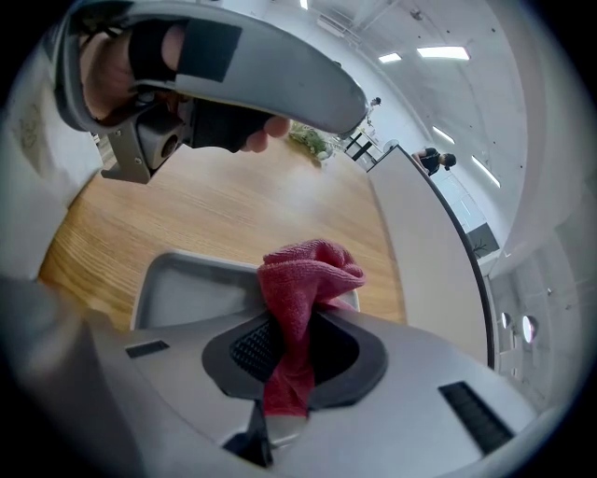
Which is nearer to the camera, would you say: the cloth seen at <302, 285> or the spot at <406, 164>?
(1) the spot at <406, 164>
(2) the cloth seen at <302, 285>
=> (2) the cloth seen at <302, 285>
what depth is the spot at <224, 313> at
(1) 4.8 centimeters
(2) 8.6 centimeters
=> (2) 8.6 centimeters
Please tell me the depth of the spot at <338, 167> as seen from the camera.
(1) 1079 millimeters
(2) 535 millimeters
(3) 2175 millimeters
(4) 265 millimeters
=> (2) 535 millimeters
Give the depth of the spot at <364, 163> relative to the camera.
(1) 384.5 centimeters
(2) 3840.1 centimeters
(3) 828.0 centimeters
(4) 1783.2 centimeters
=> (1) 384.5 centimeters
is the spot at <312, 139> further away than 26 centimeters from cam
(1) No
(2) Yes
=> (2) Yes
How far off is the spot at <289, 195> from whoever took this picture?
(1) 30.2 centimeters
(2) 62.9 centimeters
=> (1) 30.2 centimeters
